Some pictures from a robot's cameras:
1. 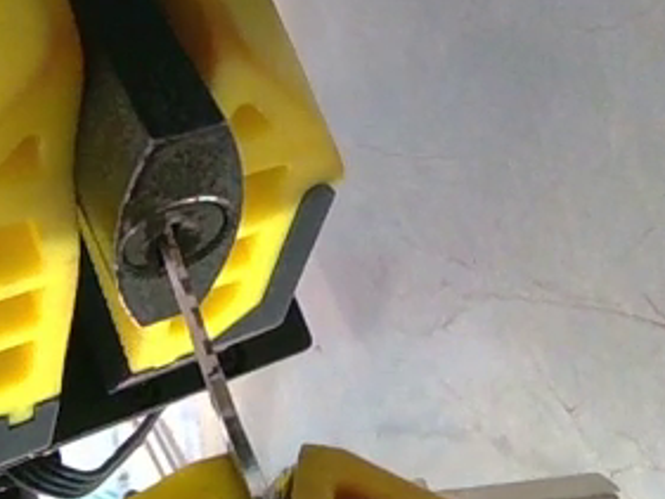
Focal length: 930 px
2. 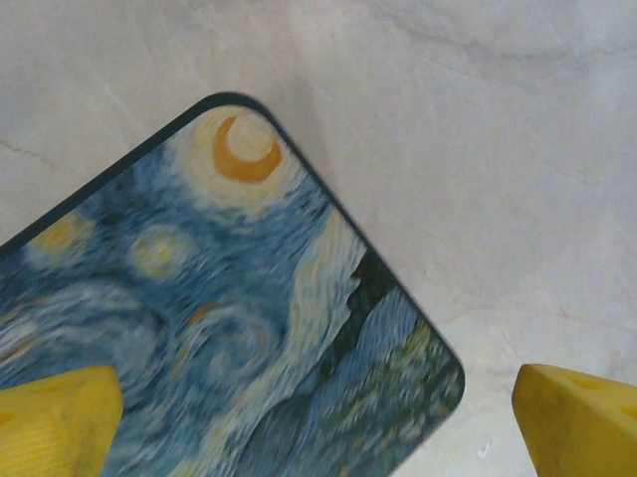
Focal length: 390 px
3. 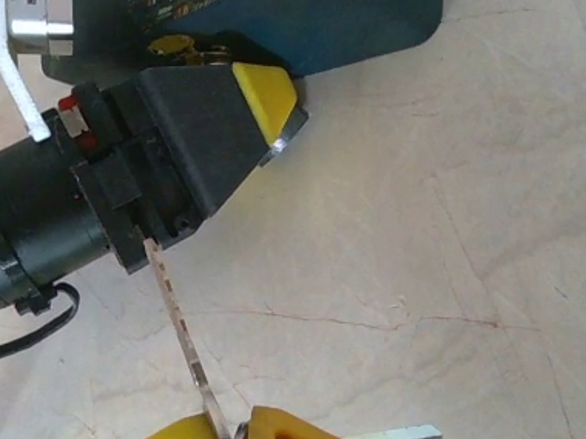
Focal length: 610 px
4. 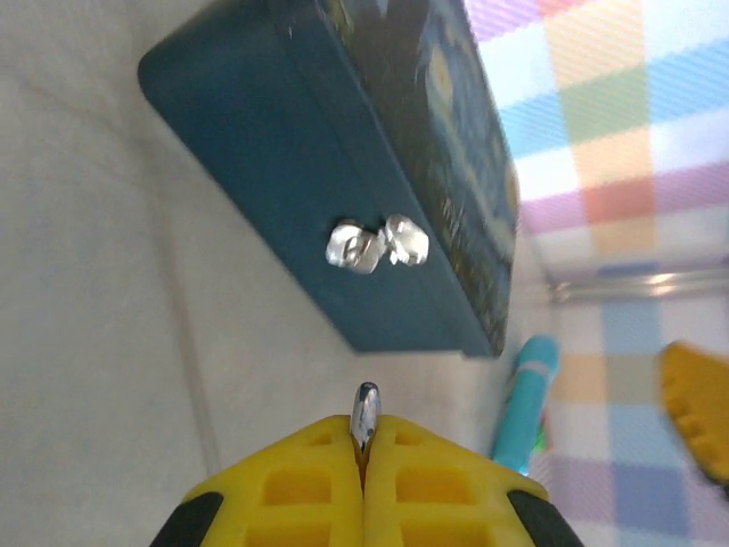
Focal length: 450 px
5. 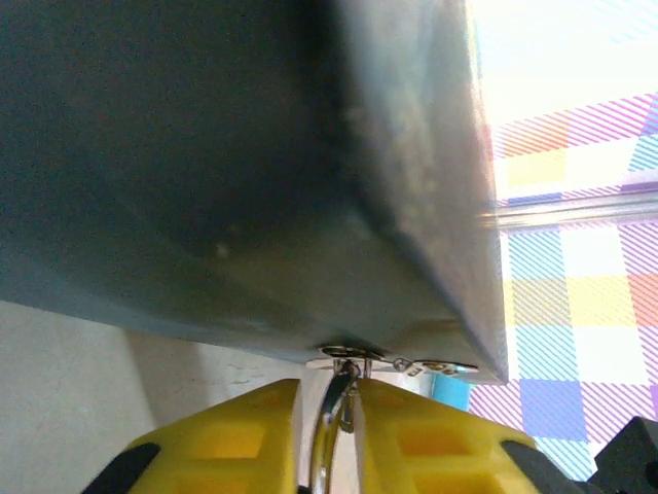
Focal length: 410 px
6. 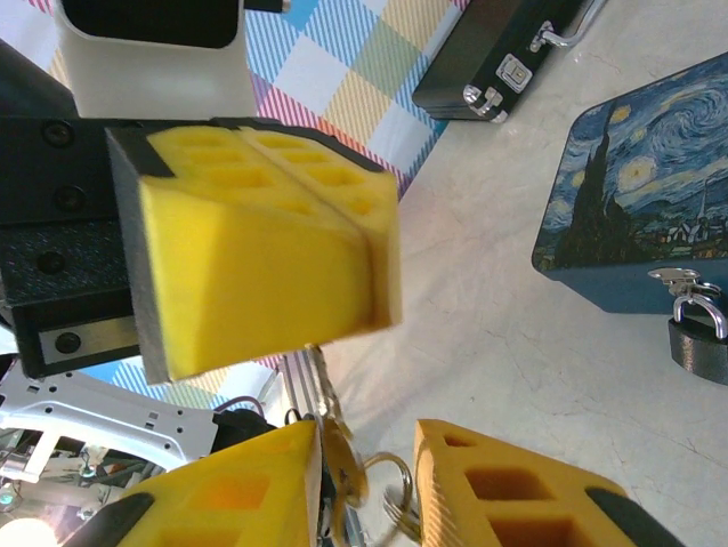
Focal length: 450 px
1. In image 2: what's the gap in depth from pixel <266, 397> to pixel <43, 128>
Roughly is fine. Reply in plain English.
The front-to-back separation from pixel <266, 397> back to pixel <43, 128> is 4 cm.
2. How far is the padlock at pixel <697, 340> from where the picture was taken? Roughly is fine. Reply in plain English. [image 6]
Seen from the camera, the padlock at pixel <697, 340> lies at a depth of 24 cm.
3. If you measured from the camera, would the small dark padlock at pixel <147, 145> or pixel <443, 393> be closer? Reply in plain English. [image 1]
Between pixel <443, 393> and the small dark padlock at pixel <147, 145>, the nearer to the camera turns out to be the small dark padlock at pixel <147, 145>.
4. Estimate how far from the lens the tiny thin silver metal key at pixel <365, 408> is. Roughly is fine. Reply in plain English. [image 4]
The z-distance from the camera to the tiny thin silver metal key at pixel <365, 408> is 8 cm.
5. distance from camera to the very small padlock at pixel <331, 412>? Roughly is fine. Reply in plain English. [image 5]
Judging by eye, the very small padlock at pixel <331, 412> is 10 cm from the camera.
